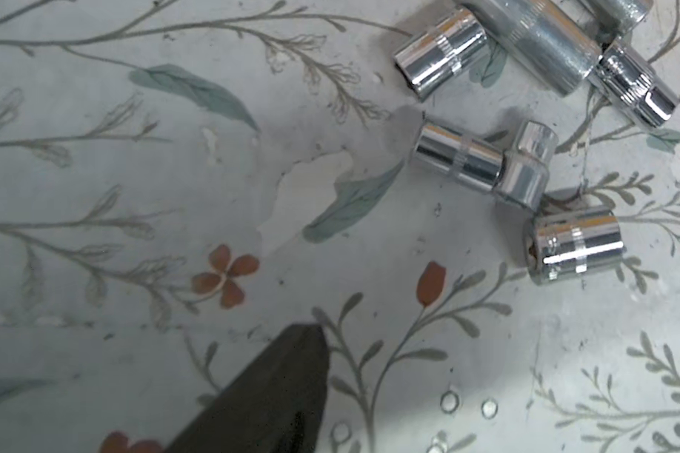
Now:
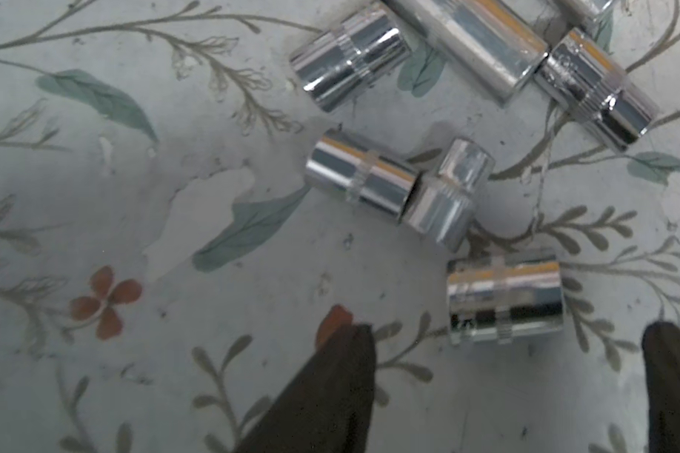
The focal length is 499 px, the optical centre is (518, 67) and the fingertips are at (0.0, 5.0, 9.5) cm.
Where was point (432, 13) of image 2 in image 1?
[518, 22]
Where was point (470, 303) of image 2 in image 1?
[557, 251]
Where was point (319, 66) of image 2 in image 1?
[423, 64]
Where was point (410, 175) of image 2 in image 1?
[498, 154]
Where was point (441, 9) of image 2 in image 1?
[525, 19]
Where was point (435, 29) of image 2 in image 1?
[517, 34]
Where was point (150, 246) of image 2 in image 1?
[262, 224]
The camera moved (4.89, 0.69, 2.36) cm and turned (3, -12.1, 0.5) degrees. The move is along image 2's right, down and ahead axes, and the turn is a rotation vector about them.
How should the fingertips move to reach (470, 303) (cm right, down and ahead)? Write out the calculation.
Match in image 1: (557, 251)
Lens distortion: small
Corrected for the turn = (557, 251) rotated by (-3, 12.1, -0.5) degrees = (670, 289)
Parallax in x = 670 - 470 = 200 px
Pixels from centre = 670 - 518 = 152 px
Depth = (focal length * move right - pixels from centre * move ahead) / parallax = (499 * 4.89 - 152 * 2.36) / 200 = (2440.11 - 358.72) / 200 = 2081.39 / 200 = 10.4 cm
Right of the camera ≈ -1.0 cm
Down from the camera ≈ 4.6 cm
From the fingertips = (right, down, depth) - fingertips = (-1.0, 4.6, 10.4) - (0.0, 5.0, 9.5) = (-1.0, -0.4, 0.9) cm
Between the fingers? maybe
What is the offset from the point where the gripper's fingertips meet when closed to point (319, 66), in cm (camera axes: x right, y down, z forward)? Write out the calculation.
Match in image 1: (423, 64)
Lens distortion: small
Corrected for the turn = (423, 64) rotated by (-3, 12.1, -0.5) degrees = (530, 90)
Parallax in x = 530 - 319 = 211 px
Pixels from centre = 530 - 518 = 12 px
Depth = (focal length * move right - pixels from centre * move ahead) / parallax = (499 * 4.89 - 12 * 2.36) / 211 = (2440.11 - 28.32) / 211 = 2411.79 / 211 = 11.4 cm
Right of the camera = (x - centre x) * depth / focal length = (319 - 518) * 11.4 / 499 = -4.5 cm
Down from the camera = (y - centre y) * depth / focal length = (66 - 67) * 11.4 / 499 = 0.0 cm
From the fingertips = (right, down, depth) - fingertips = (-4.5, 0.0, 11.4) - (0.0, 5.0, 9.5) = (-4.5, -5.0, 1.9) cm
Between the fingers? no
